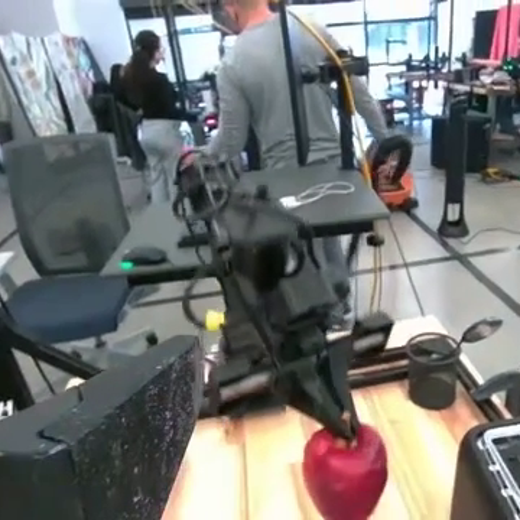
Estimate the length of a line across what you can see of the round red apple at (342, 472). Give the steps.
Actual size ≈ 7.2 cm
Endpoints: (302, 472), (386, 472)
Size in pixels = 386 − 302 = 84 px
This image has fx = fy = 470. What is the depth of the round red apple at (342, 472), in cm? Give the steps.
Distance from the camera = focal length × actual size / size in pixels = 470 × 7.2 / 84 = 40.3 cm
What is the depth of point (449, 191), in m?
3.446
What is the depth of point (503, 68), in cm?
426.5
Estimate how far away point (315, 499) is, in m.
0.394
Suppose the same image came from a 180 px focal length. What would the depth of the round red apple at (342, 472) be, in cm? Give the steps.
Distance from the camera = focal length × actual size / size in pixels = 180 × 7.2 / 84 = 15.4 cm
